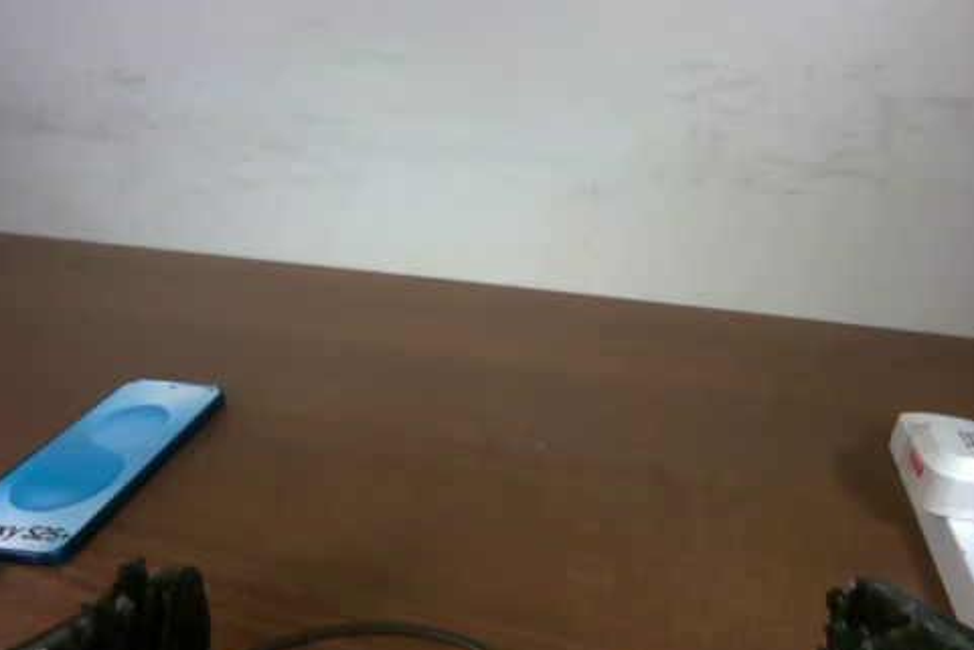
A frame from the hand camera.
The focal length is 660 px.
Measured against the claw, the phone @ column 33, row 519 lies left.
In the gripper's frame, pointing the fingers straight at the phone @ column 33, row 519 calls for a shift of 25.6 cm left and 14.2 cm down.
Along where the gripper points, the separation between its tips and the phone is 19.7 cm.
